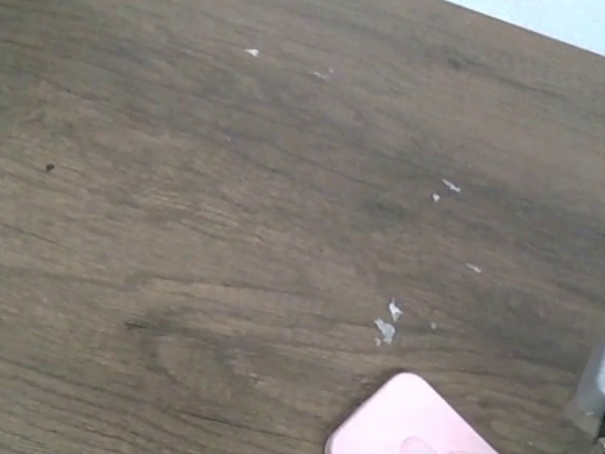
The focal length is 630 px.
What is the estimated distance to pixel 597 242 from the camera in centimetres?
46.7

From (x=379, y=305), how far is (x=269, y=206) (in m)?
0.096

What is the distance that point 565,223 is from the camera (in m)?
0.471

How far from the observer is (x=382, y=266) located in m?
0.403

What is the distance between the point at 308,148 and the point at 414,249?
0.342 feet

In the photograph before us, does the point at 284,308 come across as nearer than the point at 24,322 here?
No

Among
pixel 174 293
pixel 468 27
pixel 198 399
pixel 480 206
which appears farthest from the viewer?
pixel 468 27

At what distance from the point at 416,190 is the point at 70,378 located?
10.45 inches

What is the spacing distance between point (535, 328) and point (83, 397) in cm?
28.0

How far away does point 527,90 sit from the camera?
1.835 ft

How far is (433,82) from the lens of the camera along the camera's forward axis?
20.96 inches

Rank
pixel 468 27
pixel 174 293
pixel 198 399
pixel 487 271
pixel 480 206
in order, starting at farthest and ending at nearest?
1. pixel 468 27
2. pixel 480 206
3. pixel 487 271
4. pixel 174 293
5. pixel 198 399

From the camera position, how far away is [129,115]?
42.7 cm

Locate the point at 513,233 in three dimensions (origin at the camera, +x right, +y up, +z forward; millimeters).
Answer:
(150, -5, 450)

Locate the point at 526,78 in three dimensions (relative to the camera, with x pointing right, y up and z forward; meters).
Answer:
(0.197, 0.129, 0.569)

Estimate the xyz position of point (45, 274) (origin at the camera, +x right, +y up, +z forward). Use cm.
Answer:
(-14.4, -2.7, 34.1)

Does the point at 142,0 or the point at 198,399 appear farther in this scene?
the point at 142,0

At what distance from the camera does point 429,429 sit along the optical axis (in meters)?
0.330

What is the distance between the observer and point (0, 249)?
343mm

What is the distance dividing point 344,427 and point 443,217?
183 millimetres

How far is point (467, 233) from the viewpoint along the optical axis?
1.440 ft

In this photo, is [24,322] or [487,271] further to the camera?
[487,271]

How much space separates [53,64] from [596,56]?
0.492 meters
